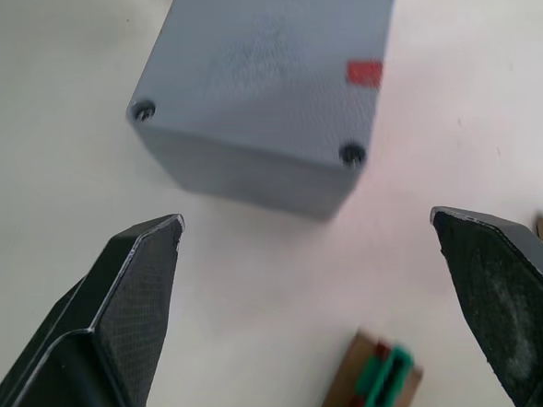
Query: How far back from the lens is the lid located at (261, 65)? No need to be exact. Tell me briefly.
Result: Depth: 4 inches.
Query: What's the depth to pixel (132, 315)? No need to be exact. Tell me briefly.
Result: The camera is 3 inches from pixel (132, 315).
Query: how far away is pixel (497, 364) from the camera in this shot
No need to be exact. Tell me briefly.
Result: Somewhere near 3 inches.
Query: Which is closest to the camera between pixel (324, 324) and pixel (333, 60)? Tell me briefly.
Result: Pixel (333, 60), it seems.
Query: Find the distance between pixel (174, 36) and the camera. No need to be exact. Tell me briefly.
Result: Estimated at 4 inches.
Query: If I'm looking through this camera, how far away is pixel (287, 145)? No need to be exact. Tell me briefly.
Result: That's 4 inches.
